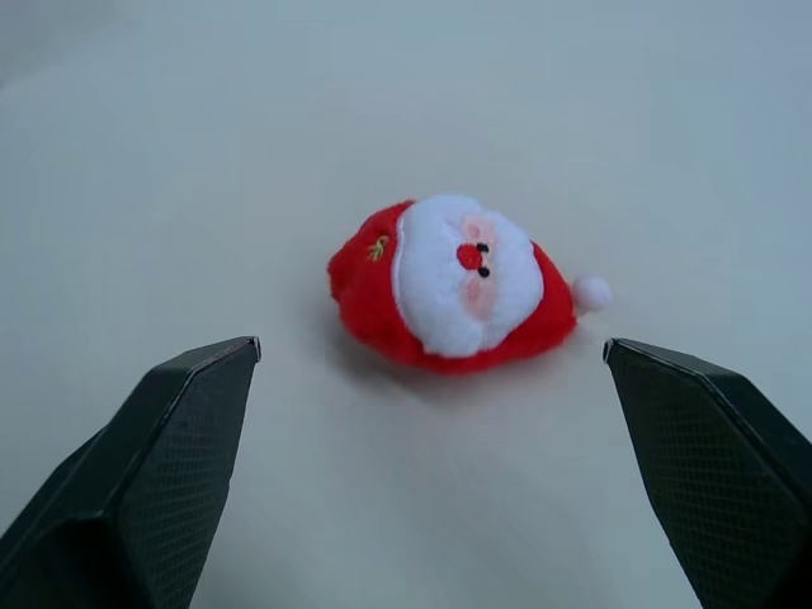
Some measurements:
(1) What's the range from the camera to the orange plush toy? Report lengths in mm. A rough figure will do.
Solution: 147
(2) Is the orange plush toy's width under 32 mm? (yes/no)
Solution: no
